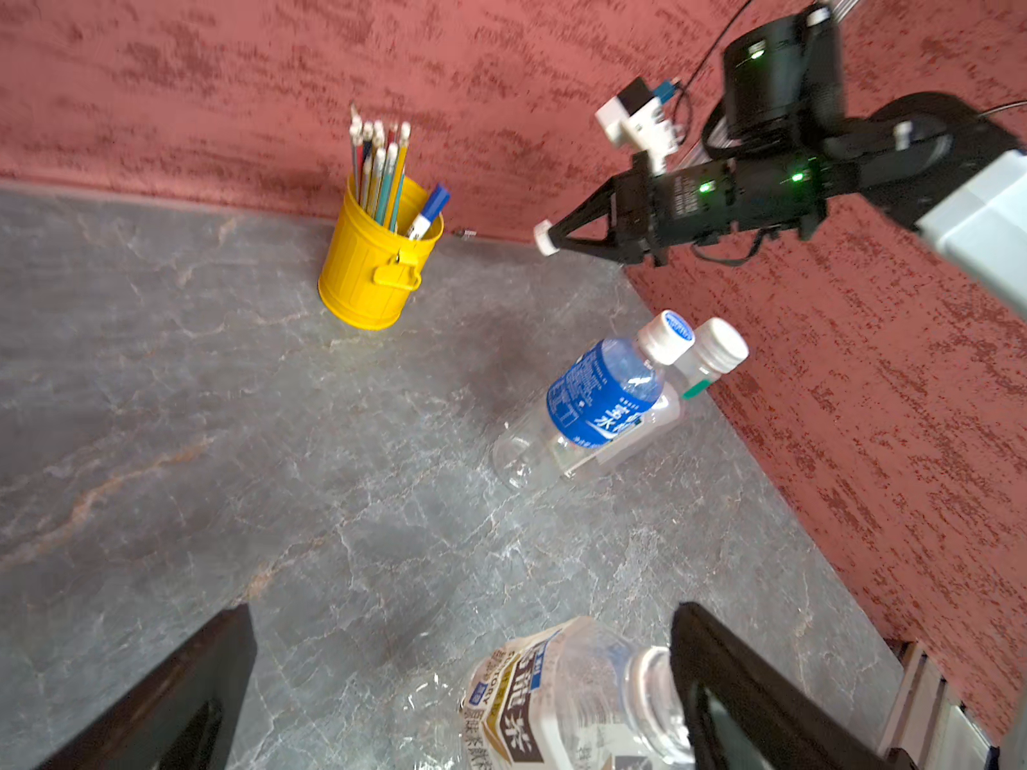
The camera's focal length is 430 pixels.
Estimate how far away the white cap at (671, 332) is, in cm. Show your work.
Real size ≈ 3.5 cm
Edges: (647, 354), (685, 321)
Size in the image = sqrt((685 - 647)^2 + (354 - 321)^2) = 50 px
Distance = focal length * real size / size in the image = 430 * 3.5 / 50 = 30.1 cm
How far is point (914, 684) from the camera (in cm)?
55.5
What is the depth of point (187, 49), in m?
0.36
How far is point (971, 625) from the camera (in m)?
0.57
